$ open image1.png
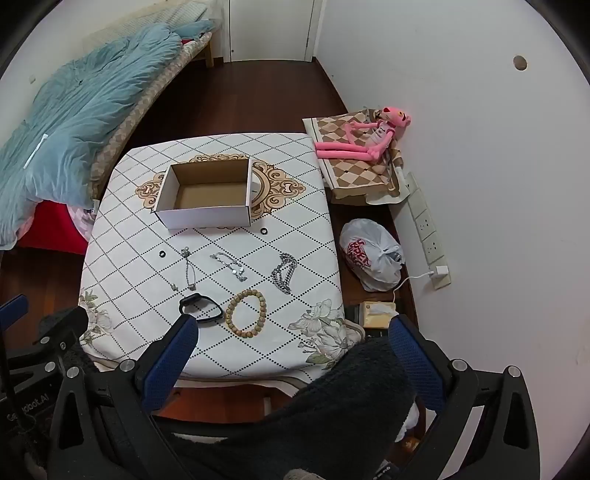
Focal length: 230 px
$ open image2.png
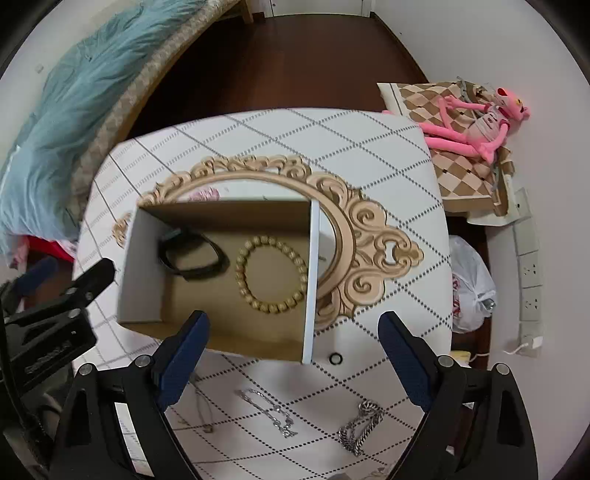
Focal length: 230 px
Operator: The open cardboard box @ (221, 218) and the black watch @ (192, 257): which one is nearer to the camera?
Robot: That's the open cardboard box.
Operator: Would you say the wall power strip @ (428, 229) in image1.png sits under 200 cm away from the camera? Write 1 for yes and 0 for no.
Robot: 1
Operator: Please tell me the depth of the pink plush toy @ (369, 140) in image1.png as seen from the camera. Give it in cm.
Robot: 81.8 cm or so.
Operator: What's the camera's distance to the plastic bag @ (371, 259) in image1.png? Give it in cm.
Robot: Close to 72.7 cm.
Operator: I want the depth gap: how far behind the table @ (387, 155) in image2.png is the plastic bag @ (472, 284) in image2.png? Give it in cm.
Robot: by 20.1 cm
